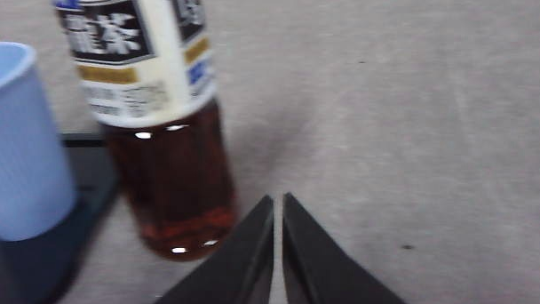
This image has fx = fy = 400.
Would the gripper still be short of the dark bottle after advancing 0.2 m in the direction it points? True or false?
False.
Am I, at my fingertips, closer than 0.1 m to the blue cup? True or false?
False.
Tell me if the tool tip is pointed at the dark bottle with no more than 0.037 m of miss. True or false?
False.
